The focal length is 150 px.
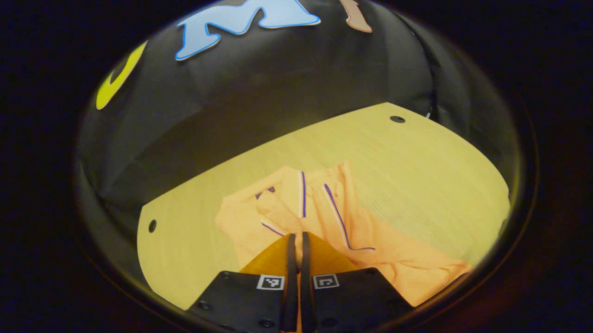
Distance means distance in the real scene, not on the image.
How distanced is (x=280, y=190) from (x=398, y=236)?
0.697 feet

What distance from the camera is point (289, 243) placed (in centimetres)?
11.7

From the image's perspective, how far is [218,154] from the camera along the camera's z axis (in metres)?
0.39

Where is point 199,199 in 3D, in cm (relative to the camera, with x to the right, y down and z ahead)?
(-24.1, 8.5, 30.5)

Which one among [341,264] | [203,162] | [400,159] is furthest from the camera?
[203,162]

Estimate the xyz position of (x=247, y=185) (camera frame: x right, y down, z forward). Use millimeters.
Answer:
(-109, 39, 312)

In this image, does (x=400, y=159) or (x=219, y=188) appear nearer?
(x=400, y=159)

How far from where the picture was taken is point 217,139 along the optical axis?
1.194 ft

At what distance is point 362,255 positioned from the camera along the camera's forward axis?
138mm

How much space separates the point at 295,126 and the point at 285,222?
346 millimetres

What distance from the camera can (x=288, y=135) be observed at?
43.7 cm

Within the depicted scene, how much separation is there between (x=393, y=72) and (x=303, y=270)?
729 mm

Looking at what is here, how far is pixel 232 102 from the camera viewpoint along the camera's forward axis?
32.0 centimetres

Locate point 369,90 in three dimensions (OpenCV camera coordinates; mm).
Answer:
(273, -337, 436)

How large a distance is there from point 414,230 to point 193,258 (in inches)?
15.03

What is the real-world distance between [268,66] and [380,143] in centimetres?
36.2

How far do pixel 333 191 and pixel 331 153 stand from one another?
132 mm

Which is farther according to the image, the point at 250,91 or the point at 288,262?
the point at 250,91

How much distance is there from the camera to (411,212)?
17.4cm

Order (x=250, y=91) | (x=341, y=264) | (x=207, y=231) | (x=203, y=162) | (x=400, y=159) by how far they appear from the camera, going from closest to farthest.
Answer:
(x=341, y=264)
(x=207, y=231)
(x=400, y=159)
(x=250, y=91)
(x=203, y=162)

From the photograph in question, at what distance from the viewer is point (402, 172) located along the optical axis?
0.24 m

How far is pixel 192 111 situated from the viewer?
0.934 feet

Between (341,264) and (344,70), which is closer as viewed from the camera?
(341,264)
